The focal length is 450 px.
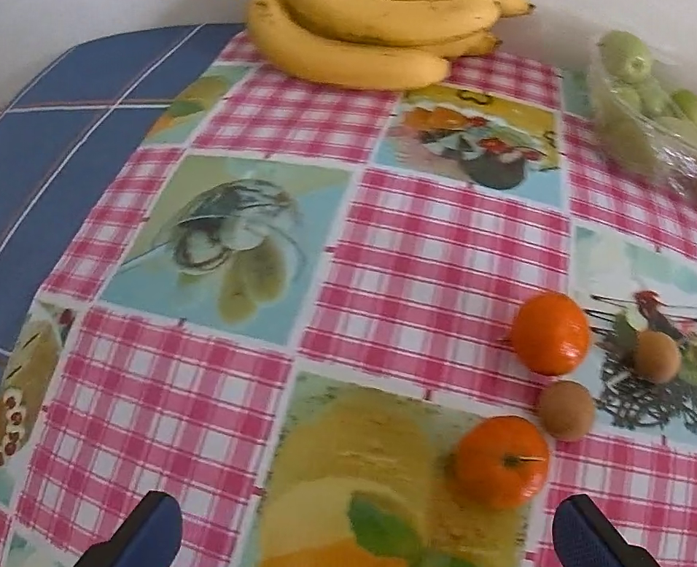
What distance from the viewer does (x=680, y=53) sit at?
0.285m

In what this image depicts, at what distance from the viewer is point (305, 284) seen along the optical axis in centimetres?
22.3

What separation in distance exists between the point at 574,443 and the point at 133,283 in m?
0.239

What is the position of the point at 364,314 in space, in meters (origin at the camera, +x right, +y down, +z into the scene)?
(0.008, 0.015, 0.213)

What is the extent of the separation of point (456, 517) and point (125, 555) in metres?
0.135

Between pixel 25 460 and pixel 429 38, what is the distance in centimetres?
35.9

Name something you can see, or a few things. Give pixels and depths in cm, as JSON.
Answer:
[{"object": "small brown fruit", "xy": [566, 409], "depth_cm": 16.4}, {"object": "bananas", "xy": [378, 29], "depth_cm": 28.2}]

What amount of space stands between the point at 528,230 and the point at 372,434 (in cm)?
14.3

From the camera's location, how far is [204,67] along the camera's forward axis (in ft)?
1.169

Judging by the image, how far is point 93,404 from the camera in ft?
0.630

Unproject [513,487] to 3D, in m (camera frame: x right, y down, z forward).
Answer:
(0.061, 0.072, 0.143)

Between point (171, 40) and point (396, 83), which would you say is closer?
point (396, 83)

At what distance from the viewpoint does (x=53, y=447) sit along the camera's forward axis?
0.588ft

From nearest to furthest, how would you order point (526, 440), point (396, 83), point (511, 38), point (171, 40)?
point (526, 440) → point (396, 83) → point (511, 38) → point (171, 40)

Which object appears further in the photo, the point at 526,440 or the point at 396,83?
the point at 396,83

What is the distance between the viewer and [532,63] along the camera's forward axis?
351 millimetres

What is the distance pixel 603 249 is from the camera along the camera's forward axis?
23.0cm

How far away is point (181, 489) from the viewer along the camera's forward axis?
0.170 metres
